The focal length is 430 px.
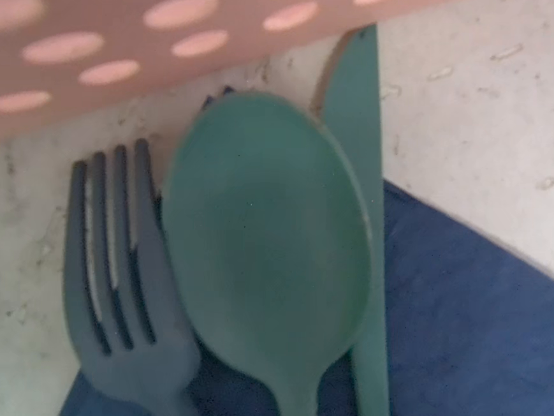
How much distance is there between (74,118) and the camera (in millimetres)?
93

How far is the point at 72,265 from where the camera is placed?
81 millimetres

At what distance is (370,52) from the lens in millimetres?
91

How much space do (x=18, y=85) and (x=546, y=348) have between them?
11.1cm

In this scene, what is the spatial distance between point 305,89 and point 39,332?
0.248ft

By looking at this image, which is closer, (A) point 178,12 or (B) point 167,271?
(A) point 178,12

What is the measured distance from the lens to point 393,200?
0.093m

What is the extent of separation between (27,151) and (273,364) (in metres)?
0.066

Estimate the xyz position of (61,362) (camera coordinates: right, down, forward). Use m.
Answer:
(-0.047, 0.032, 0.095)

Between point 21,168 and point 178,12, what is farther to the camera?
point 21,168

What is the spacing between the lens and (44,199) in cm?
9.4

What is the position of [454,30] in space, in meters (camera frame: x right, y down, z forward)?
(0.038, -0.035, 0.093)

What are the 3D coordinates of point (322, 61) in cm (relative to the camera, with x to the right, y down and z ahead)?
(1.0, -2.8, 9.2)

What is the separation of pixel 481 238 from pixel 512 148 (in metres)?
0.020

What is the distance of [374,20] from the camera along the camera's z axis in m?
0.088

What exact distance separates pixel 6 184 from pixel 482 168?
0.336 ft

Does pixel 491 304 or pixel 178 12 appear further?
pixel 491 304

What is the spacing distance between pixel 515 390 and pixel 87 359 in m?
0.091

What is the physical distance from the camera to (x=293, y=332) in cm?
8.1

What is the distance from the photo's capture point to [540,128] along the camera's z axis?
0.093 metres

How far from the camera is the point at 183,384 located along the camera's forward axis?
0.079 meters
